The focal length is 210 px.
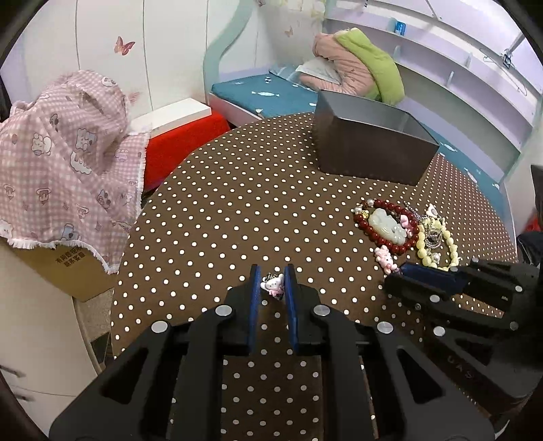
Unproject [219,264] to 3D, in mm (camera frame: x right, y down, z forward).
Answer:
(-39, 34, 148)

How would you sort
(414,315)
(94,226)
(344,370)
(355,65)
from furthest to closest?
(355,65) > (94,226) > (414,315) > (344,370)

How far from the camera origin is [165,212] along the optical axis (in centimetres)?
17.3

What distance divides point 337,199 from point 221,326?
0.542ft

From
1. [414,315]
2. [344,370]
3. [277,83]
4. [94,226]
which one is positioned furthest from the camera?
[277,83]

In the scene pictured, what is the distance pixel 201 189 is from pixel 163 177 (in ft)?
3.372

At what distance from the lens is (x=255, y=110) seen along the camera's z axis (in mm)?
956

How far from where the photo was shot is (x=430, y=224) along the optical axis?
0.175m

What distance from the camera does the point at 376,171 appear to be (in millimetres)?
215

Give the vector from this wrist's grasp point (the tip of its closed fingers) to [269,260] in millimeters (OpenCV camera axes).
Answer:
(-1, -4, 23)

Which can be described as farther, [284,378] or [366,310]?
[366,310]

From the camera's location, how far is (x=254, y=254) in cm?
15.5

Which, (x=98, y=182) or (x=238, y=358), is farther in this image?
(x=98, y=182)

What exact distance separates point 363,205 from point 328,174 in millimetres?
53

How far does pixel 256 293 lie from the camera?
9.2 centimetres

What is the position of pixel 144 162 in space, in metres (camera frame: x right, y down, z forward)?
(-0.625, -0.273, 0.854)

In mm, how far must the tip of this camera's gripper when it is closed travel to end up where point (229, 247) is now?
44

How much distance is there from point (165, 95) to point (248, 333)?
1.418 meters

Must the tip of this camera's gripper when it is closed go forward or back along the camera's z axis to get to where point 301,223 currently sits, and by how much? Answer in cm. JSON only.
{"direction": "forward", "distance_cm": 4.6}

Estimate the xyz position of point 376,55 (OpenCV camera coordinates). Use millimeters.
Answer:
(673, -1046, 897)

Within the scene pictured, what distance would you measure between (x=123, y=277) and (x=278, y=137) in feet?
0.777

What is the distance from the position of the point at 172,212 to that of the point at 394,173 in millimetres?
245

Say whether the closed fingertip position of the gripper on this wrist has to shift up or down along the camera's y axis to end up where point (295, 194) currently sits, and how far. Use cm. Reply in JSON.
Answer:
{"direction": "up", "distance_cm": 5.8}

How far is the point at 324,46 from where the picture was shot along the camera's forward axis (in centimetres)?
98.7

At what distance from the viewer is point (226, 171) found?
21.2 centimetres

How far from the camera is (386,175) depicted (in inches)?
8.57

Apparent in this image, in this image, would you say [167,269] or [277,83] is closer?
[167,269]
